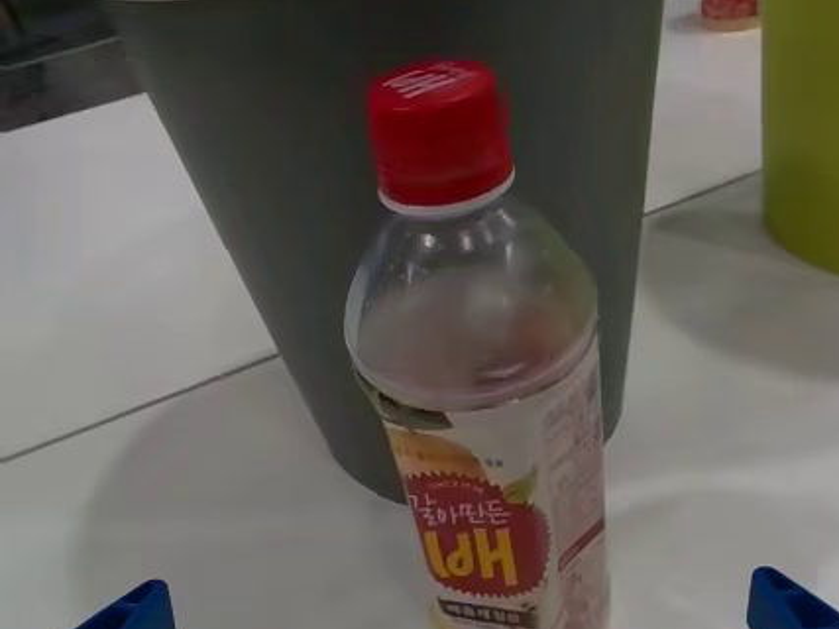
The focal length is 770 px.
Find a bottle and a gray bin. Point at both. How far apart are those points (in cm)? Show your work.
Bottle: at (482, 415), depth ≈ 18.8 cm
Gray bin: at (256, 138), depth ≈ 22.8 cm
Difference in the image plane ≈ 10.4 cm
Depth difference = 22.8 - 18.8 = 4.0 cm
Distance = √(difference in the image plane² + depth difference²) = √(10.4² + 4.0²) = 11.1 cm
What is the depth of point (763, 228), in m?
0.482
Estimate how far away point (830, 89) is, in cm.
37.9
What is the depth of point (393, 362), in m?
0.188
